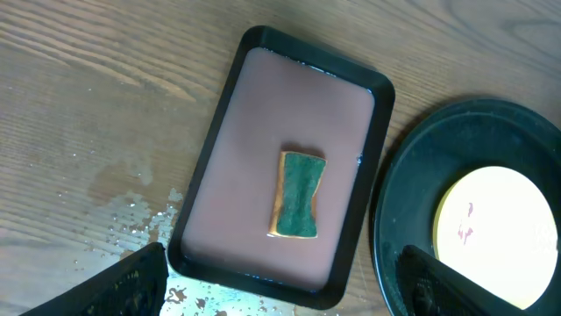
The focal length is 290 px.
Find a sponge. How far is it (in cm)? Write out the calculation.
Position in the image: (298, 195)
Endpoints: (292, 237), (302, 153)
Size in pixels = √((302 − 292)² + (237 − 153)²) = 85 px
Real size ≈ 9.4 cm
Distance from the camera = focal length × real size / size in pixels = 290 × 9.4 / 85 = 32.1 cm
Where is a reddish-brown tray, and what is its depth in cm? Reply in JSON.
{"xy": [254, 114], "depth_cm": 33.1}
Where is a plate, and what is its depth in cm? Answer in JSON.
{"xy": [500, 229], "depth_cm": 37.7}
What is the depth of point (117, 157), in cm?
30.1
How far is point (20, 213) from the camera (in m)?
0.28
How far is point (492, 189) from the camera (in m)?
0.38
